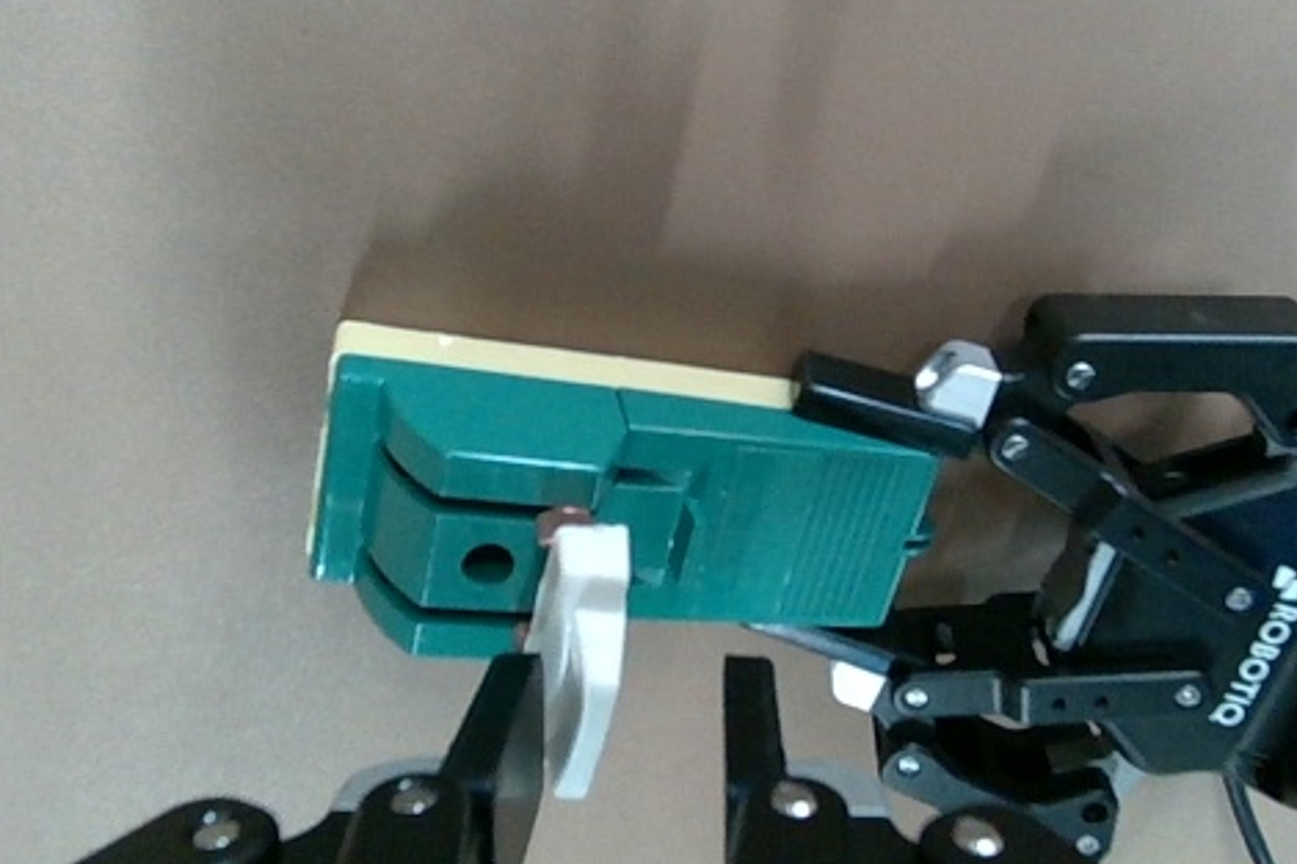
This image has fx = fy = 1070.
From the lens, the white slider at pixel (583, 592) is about 16 centimeters away.
